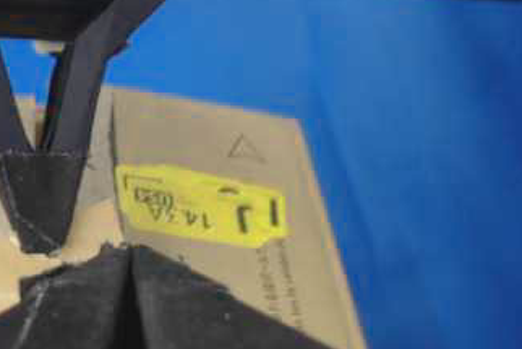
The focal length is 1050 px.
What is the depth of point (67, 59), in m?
0.307
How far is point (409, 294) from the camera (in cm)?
48.9
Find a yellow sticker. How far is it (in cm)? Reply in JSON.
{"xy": [166, 198], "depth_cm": 36.0}
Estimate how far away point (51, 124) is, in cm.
30.8
